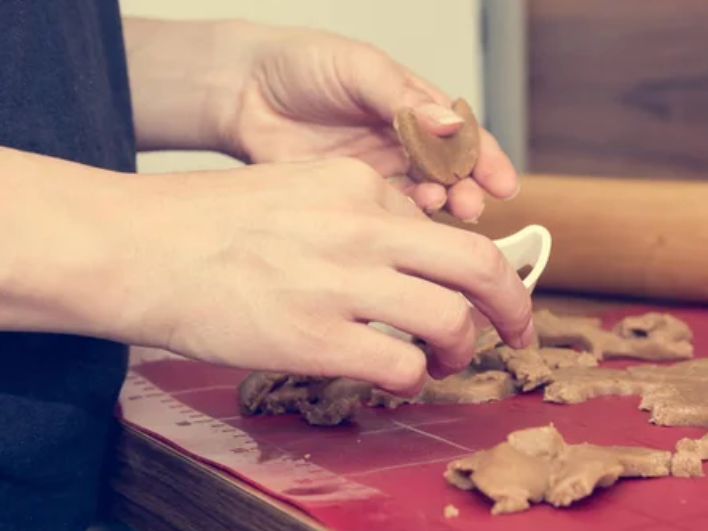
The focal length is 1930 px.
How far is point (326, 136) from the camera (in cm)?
75.7
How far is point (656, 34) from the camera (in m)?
0.984
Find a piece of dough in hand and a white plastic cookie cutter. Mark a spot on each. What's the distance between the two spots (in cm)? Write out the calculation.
Piece of dough in hand: pixel (440, 149), depth ≈ 68.5 cm
White plastic cookie cutter: pixel (517, 257), depth ≈ 66.7 cm
Gap in the image plane ≈ 4.7 cm
Depth gap = 68.5 − 66.7 = 1.8 cm
Straight-line distance = √(gap in the image plane² + depth gap²) = √(4.7² + 1.8²) = 5.0 cm
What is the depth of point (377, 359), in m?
0.572
